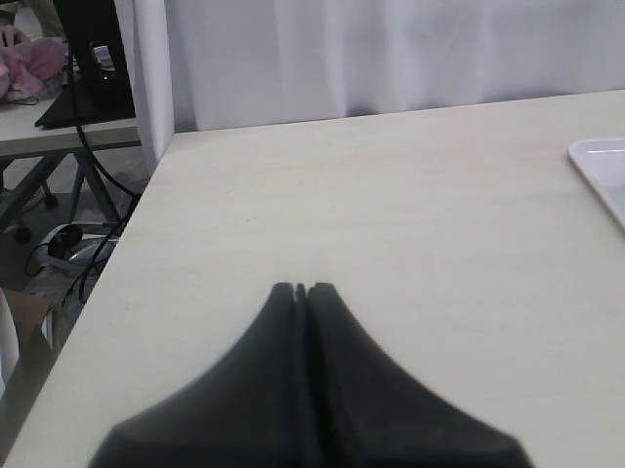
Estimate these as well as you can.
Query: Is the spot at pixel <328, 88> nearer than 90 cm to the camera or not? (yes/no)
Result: Yes
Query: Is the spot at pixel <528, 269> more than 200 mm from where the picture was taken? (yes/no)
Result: Yes
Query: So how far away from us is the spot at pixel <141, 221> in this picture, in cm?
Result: 52.4 cm
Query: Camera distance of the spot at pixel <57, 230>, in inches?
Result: 61.2 in
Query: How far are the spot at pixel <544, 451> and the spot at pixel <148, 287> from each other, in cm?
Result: 32.6 cm
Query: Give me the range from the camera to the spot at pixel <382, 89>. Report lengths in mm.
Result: 659 mm
